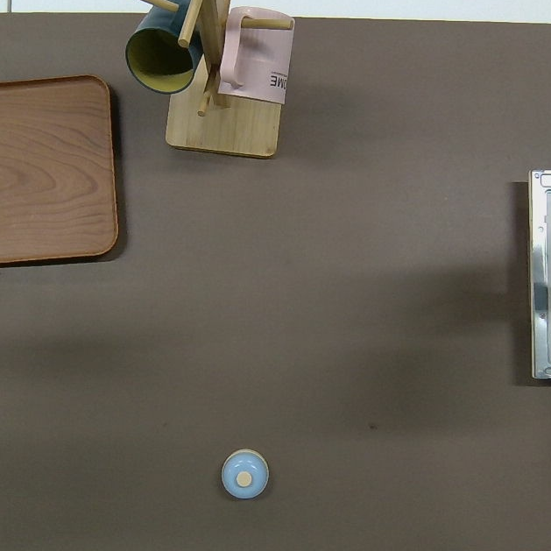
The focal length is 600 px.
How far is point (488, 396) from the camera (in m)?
0.84
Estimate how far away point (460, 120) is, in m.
0.88
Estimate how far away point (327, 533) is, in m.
0.82
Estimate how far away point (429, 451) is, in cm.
84.0
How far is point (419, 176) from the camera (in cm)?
87.1
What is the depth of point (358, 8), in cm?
88.8
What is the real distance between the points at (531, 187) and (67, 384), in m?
0.70
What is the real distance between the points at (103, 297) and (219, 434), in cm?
25.2
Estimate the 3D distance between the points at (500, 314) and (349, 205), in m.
0.26
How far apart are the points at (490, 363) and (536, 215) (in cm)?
21.4
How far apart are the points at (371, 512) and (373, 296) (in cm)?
29.9
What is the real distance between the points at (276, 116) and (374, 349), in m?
0.36
